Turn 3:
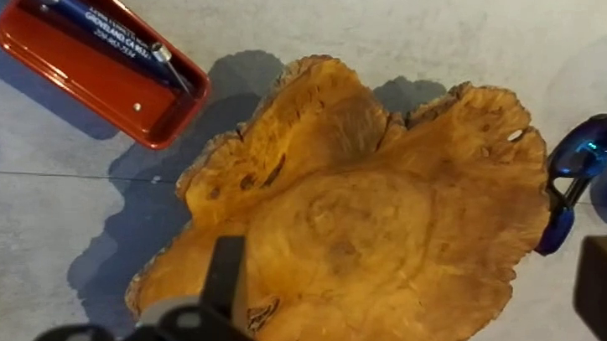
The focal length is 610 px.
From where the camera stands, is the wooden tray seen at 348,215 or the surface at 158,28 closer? surface at 158,28
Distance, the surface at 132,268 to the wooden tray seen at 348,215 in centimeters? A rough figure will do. 15
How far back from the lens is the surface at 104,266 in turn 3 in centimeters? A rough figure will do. 39
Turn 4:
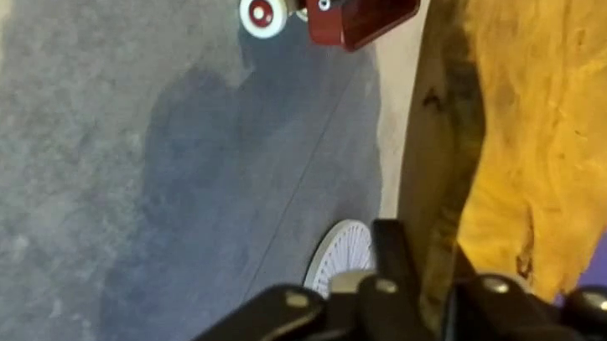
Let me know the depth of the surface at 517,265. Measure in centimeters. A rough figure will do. 16
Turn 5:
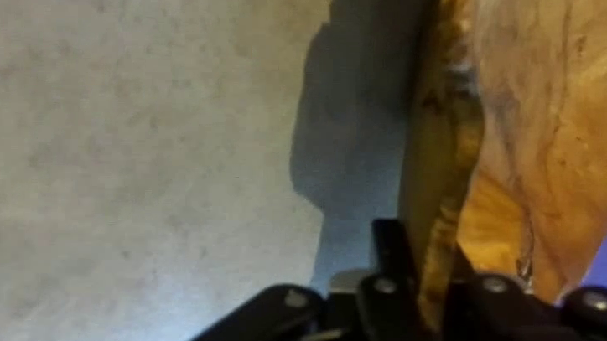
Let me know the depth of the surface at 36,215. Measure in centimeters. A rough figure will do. 10
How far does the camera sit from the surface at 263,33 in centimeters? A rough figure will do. 15
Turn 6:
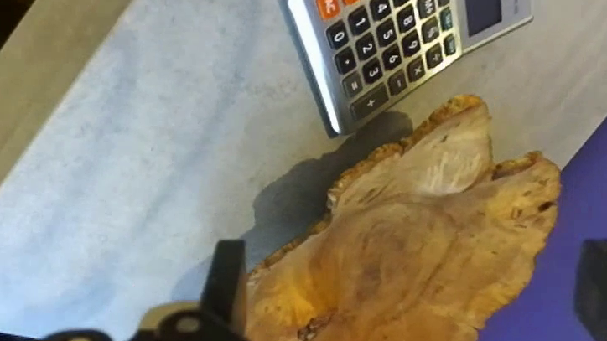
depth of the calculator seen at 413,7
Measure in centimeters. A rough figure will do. 34
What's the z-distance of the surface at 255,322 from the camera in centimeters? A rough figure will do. 36
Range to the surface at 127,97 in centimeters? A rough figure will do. 28
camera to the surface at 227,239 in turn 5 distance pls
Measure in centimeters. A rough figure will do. 15
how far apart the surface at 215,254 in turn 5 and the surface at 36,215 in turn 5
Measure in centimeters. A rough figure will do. 5
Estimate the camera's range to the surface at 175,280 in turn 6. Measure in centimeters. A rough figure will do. 36
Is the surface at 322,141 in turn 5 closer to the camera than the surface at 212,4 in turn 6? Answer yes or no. Yes.
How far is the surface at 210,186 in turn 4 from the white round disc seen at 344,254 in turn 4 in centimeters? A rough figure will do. 15
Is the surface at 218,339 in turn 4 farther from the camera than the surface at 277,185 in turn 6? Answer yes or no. No.
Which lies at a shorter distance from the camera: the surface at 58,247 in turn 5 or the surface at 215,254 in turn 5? surface at 58,247 in turn 5
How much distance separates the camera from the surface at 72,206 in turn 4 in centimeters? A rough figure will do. 19
